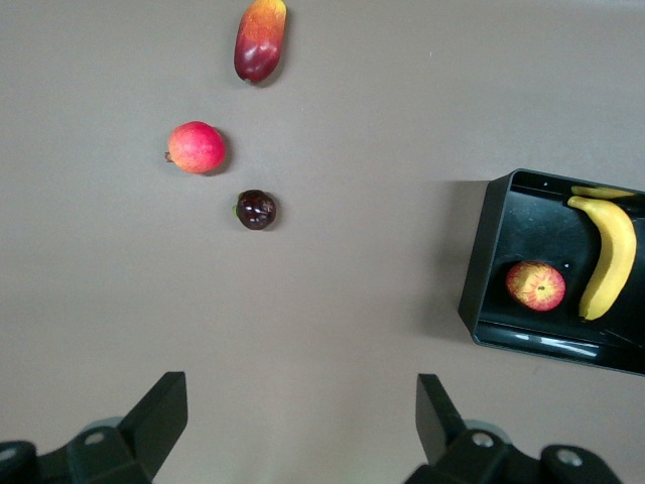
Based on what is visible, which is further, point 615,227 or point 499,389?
point 499,389

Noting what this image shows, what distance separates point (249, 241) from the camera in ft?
2.070

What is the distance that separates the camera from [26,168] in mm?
633

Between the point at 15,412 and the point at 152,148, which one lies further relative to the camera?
the point at 15,412

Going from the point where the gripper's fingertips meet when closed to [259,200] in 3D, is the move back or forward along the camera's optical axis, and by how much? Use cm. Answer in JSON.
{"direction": "forward", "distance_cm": 41.1}

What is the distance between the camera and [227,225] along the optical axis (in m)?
0.630

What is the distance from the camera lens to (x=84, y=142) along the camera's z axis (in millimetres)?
624

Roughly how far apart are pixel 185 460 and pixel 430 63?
776mm

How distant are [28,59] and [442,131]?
65.9 centimetres

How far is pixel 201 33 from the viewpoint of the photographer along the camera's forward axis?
59.6 centimetres

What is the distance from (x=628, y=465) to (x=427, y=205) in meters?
0.550

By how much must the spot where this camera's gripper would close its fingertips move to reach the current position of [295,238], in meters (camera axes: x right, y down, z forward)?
(-0.038, -0.075, 0.463)

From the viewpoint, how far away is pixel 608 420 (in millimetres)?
641

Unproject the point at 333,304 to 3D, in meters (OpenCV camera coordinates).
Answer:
(0.012, 0.094, 0.638)

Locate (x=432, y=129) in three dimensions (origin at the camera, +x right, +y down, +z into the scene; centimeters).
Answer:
(16.4, -17.9, 59.8)

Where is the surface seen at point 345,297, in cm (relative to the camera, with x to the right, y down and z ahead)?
(3.2, 8.4, 63.5)

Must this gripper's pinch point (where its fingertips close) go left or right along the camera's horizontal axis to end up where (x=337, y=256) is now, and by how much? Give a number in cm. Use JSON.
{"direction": "right", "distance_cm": 2.9}

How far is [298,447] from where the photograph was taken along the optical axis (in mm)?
671

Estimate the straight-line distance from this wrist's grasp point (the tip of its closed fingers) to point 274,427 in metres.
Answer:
0.567

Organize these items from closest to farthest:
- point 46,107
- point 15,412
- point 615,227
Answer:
point 615,227 < point 46,107 < point 15,412

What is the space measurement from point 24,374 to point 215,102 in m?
0.576

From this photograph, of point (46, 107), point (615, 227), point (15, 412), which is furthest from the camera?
point (15, 412)

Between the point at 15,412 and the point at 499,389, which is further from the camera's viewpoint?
the point at 15,412

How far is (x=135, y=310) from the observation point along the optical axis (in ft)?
2.147

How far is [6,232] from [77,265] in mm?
130

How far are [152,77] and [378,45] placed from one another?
1.159 ft

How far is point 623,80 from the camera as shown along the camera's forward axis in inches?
22.73
